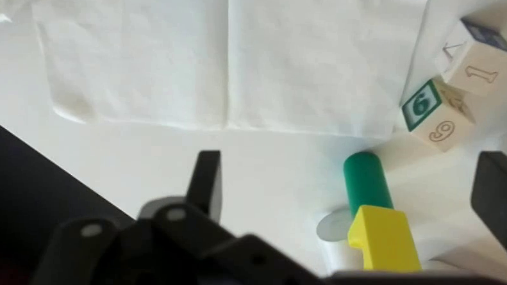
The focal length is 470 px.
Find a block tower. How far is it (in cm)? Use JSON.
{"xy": [388, 239], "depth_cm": 28.4}
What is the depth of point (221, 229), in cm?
10.9
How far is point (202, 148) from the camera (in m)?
0.357
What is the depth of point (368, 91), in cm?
32.0
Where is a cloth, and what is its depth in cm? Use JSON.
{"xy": [132, 41], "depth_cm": 30.8}
